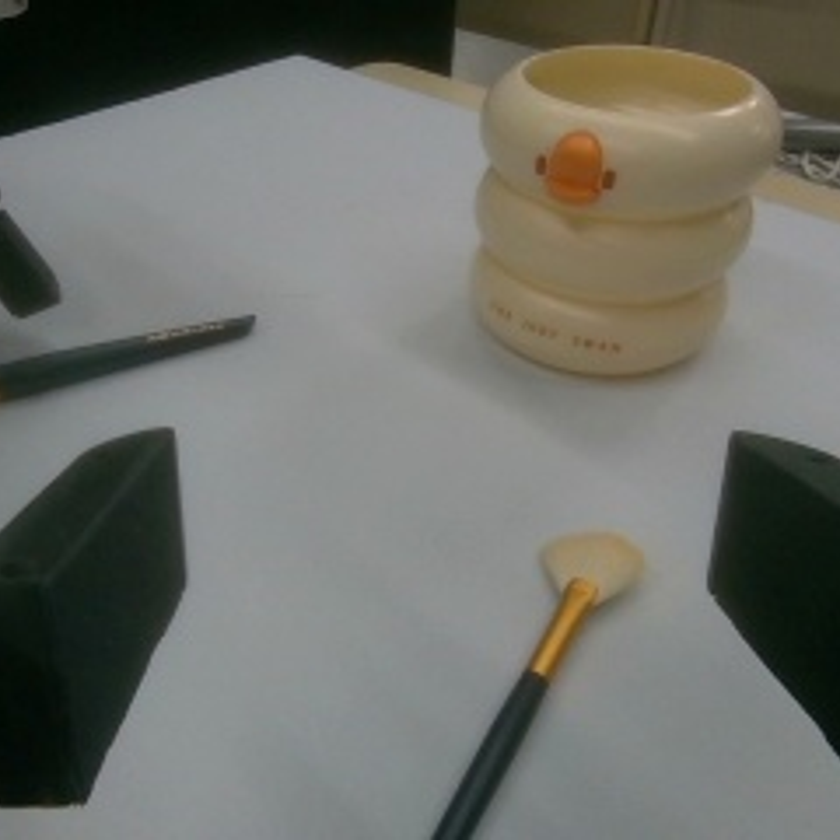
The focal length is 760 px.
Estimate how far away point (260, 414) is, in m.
0.281
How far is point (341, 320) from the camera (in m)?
0.330
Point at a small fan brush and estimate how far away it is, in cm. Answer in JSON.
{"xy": [547, 659], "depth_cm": 19.5}
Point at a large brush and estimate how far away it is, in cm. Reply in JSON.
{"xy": [5, 383], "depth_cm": 28.5}
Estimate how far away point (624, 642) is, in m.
0.207
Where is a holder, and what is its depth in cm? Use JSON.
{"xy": [628, 211], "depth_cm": 24.5}
